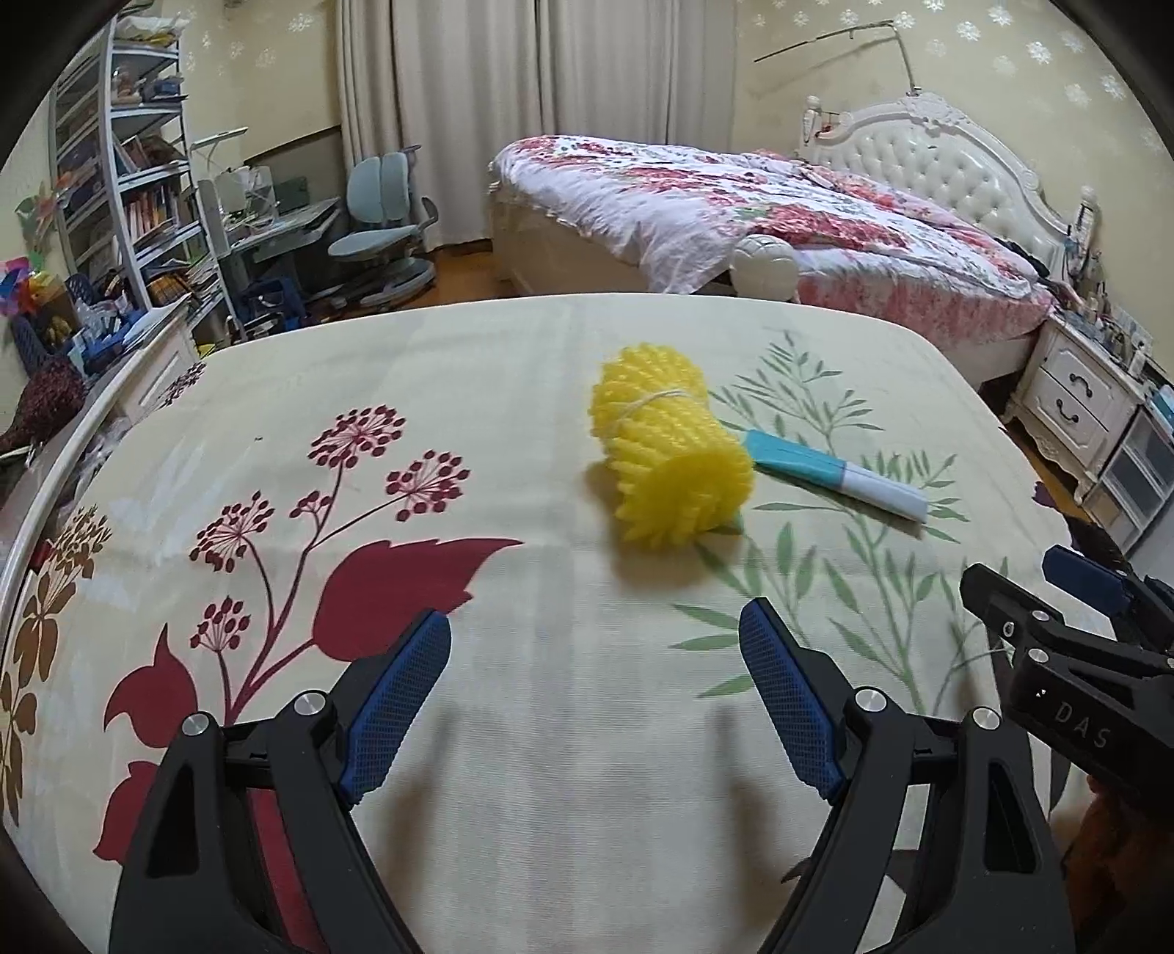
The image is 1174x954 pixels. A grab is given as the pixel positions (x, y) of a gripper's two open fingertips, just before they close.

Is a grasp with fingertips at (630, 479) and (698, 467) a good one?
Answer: No

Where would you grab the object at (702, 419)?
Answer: [[561, 470], [745, 423]]

